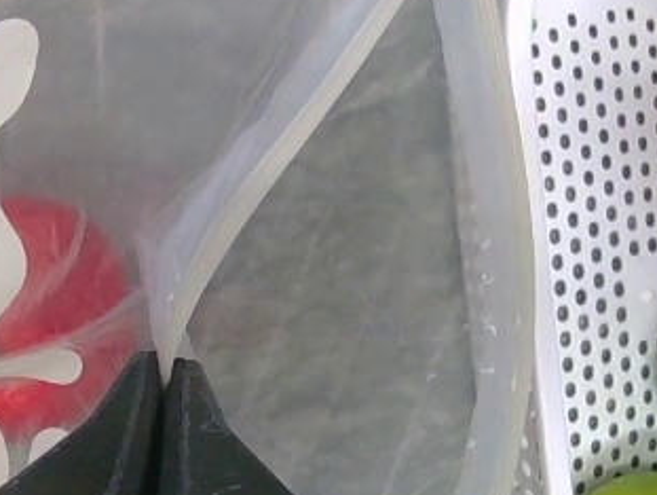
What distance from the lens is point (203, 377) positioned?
0.131 m

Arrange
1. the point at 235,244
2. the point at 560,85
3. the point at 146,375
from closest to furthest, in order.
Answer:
the point at 146,375 < the point at 235,244 < the point at 560,85

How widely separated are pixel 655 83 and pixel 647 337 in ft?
0.395

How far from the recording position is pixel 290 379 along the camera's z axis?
35.2cm

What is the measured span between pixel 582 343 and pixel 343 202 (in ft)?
0.441

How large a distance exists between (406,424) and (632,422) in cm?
11.7

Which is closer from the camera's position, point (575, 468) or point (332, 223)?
point (332, 223)

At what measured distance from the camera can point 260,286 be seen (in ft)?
1.135

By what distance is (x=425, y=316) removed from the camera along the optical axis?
14.80 inches

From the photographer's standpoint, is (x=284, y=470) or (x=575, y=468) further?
(x=575, y=468)

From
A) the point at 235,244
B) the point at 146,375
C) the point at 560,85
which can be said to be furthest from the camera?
the point at 560,85

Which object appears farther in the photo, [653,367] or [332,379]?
[653,367]

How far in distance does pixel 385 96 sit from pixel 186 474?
0.295 metres

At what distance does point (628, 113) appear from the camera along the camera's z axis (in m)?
0.409

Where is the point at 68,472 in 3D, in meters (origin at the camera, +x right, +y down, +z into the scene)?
(-0.028, 0.025, 0.087)

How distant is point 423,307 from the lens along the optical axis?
14.77 inches

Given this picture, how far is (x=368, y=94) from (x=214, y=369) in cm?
13.4

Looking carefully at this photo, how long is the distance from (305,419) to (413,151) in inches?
4.94

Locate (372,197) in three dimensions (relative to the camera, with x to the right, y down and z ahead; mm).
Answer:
(18, -21, 365)

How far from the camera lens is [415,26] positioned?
37.2 centimetres

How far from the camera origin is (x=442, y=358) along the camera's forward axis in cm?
37.9

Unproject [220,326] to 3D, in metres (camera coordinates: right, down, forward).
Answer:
(-0.045, 0.033, 0.340)

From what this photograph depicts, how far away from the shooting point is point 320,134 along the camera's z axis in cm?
35.5
